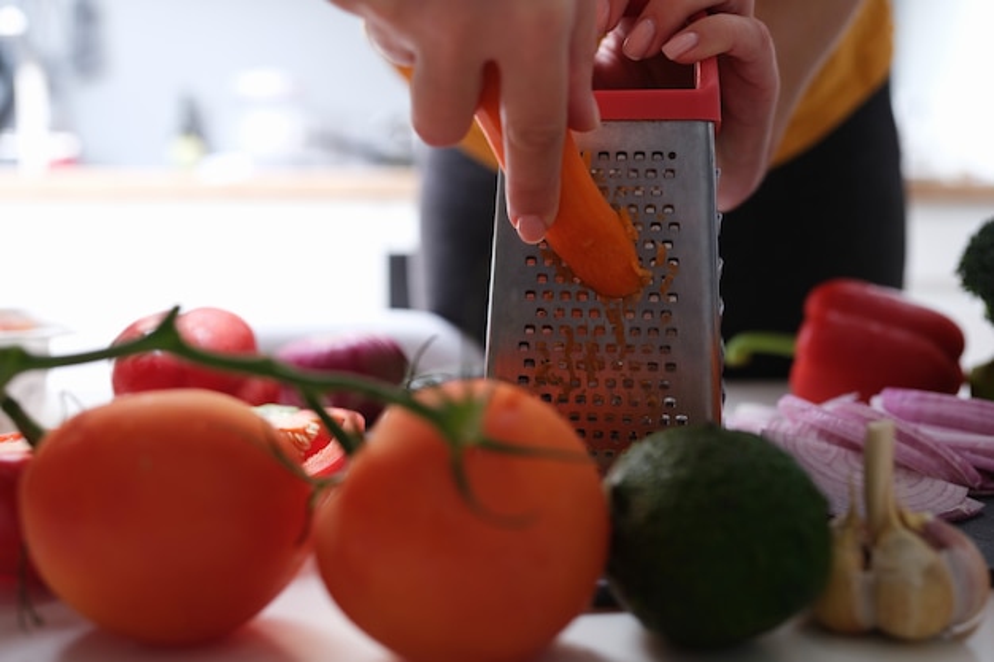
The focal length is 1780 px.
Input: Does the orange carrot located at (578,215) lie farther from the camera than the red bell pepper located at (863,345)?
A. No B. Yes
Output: A. No
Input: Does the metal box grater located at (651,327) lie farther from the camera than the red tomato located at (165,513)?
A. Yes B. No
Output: A. Yes
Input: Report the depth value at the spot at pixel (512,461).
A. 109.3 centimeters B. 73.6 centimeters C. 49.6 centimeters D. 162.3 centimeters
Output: C. 49.6 centimeters
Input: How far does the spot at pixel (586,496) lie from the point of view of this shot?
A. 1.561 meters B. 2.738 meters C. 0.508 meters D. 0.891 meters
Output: C. 0.508 meters
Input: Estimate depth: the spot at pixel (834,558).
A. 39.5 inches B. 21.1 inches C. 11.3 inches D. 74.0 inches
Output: B. 21.1 inches
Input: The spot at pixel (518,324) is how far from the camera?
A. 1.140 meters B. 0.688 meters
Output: B. 0.688 meters
